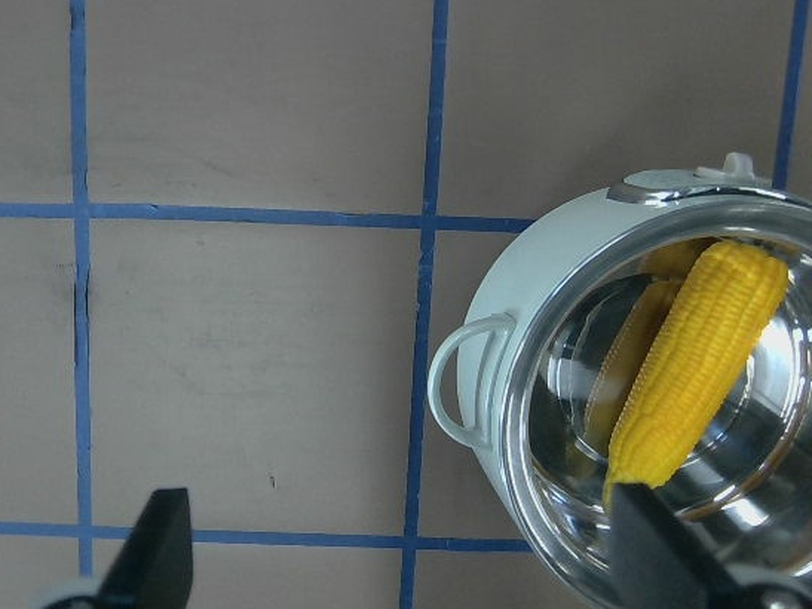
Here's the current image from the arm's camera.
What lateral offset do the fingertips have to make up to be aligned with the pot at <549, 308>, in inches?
About 3.7 inches right, I think.

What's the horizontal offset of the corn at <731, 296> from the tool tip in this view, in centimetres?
20.9 centimetres right, roughly.

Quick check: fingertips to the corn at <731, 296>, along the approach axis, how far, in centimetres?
23.1 centimetres.

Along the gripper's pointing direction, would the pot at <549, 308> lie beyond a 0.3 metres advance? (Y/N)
N

